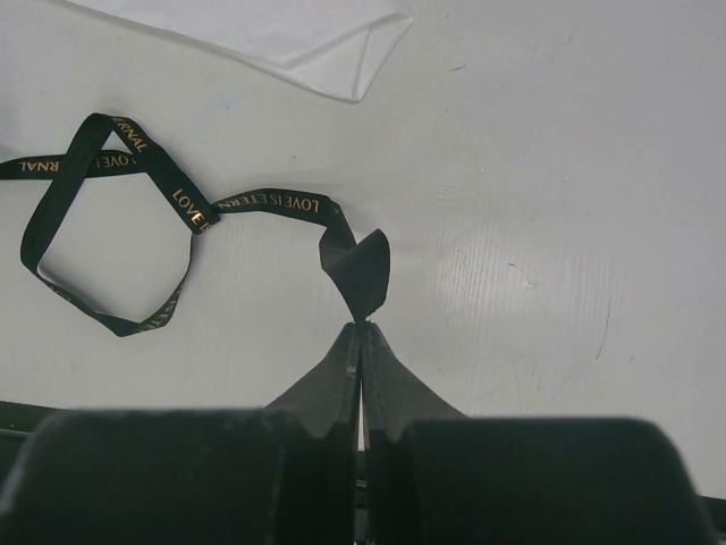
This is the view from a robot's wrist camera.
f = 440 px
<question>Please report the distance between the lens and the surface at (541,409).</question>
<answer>Approx. 38.5 centimetres.</answer>
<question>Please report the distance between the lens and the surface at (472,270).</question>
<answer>Approx. 38.5 centimetres.</answer>
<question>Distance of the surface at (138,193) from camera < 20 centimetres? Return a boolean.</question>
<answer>False</answer>
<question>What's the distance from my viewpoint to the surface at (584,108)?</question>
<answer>Approx. 36.9 centimetres.</answer>
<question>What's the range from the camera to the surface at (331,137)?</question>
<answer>Approx. 39.1 centimetres.</answer>
